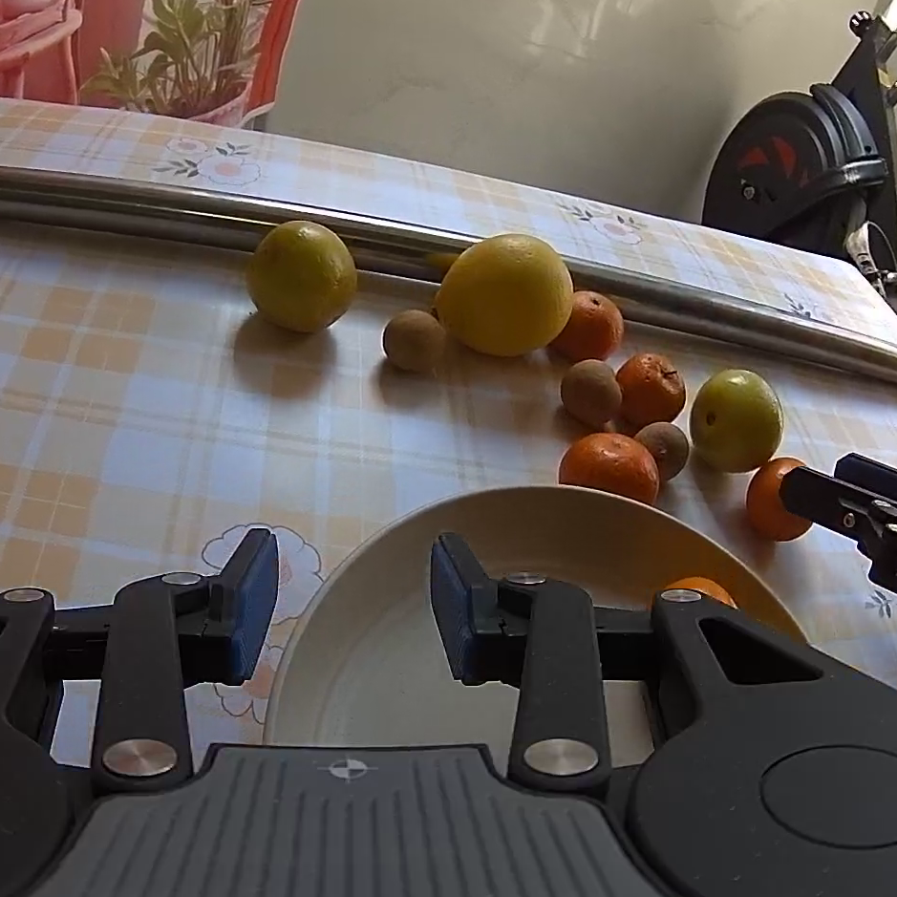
**Question:** To slide the small orange located at <609, 463> toward the centre of the photo, which side of it should I push, left or right?
**Answer:** right

**Question:** After spinning the image half a turn, is the small orange located at <609, 463> on the left-hand side?
**Answer:** yes

